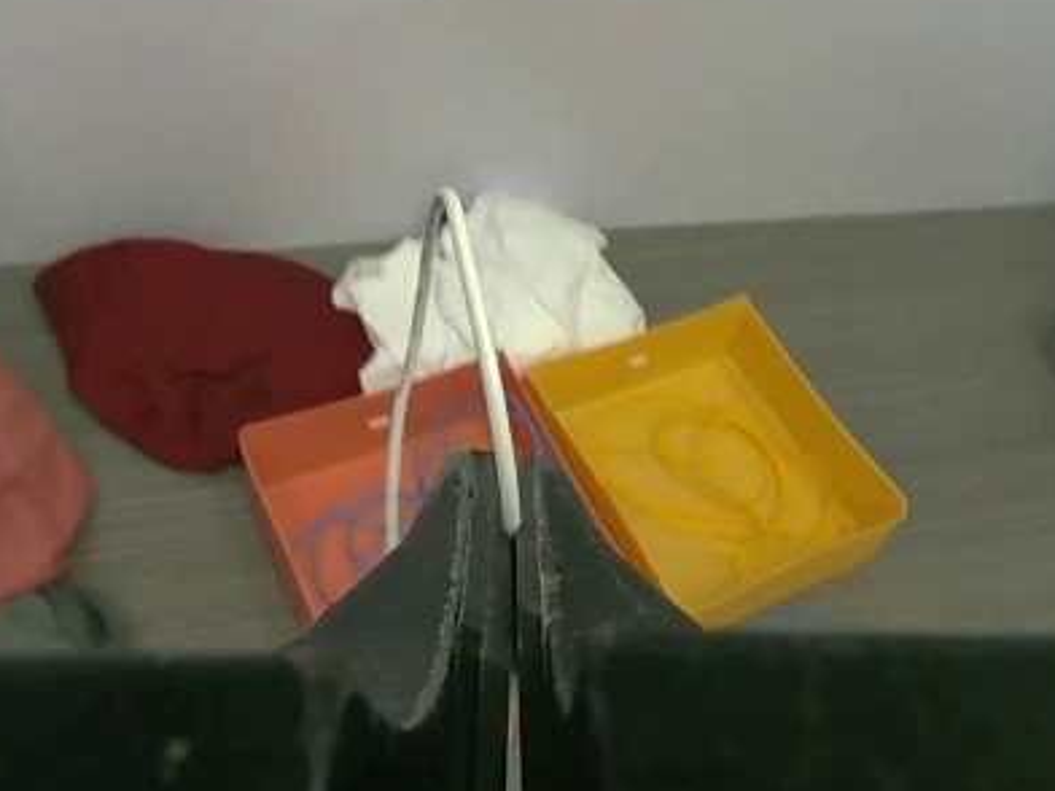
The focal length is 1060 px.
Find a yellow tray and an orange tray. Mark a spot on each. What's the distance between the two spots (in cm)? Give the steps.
Yellow tray: pixel (719, 469), depth ~ 75.0 cm
Orange tray: pixel (318, 461), depth ~ 70.0 cm
Gap across the image ~ 27.4 cm
Depth gap = 75.0 - 70.0 = 5.0 cm
Distance = sqrt(gap across the image**2 + depth gap**2) = sqrt(27.4**2 + 5.0**2) = 27.9 cm
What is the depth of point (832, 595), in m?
0.696
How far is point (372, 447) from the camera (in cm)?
71.8
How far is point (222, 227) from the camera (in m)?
0.814
